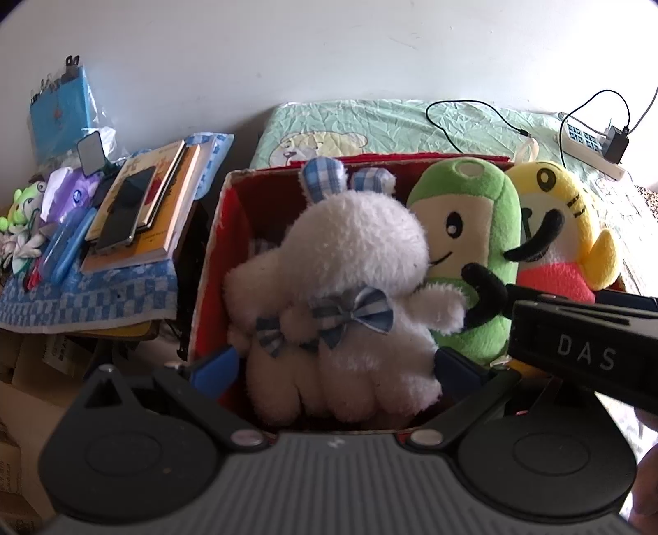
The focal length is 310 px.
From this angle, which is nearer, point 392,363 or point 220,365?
point 220,365

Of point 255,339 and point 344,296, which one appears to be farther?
point 255,339

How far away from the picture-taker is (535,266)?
0.174 meters

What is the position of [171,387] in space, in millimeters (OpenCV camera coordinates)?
(-49, 34, 76)

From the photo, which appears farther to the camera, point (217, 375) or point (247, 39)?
point (247, 39)

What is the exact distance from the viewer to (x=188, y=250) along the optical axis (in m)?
0.416

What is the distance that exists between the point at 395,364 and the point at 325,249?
0.062 m

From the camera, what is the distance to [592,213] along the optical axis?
0.154 metres

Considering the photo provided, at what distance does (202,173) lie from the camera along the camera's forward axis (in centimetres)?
45.3

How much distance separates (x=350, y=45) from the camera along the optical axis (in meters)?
0.450

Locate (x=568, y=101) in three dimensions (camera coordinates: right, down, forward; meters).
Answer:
(0.537, -0.403, 0.479)

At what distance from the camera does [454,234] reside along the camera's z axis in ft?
0.491

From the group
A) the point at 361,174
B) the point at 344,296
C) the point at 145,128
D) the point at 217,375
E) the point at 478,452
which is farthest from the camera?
the point at 145,128

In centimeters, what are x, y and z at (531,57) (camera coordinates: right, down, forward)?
(39.8, -44.5, 41.6)

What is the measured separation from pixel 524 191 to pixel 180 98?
653 millimetres

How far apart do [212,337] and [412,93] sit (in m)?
0.586

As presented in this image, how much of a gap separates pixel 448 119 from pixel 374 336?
1.682 ft

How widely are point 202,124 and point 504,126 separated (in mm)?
633

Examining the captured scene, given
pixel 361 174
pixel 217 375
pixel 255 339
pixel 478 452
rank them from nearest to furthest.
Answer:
pixel 478 452 < pixel 217 375 < pixel 255 339 < pixel 361 174

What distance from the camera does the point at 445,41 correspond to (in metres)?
0.428

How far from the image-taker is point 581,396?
0.064 meters

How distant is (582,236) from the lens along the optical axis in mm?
157

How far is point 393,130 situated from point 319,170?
0.343 m
